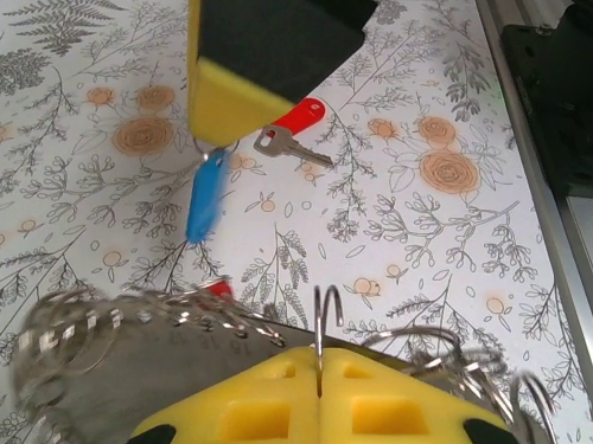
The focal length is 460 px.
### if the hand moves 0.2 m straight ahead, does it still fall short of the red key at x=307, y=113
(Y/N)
Y

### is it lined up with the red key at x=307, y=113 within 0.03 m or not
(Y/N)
Y

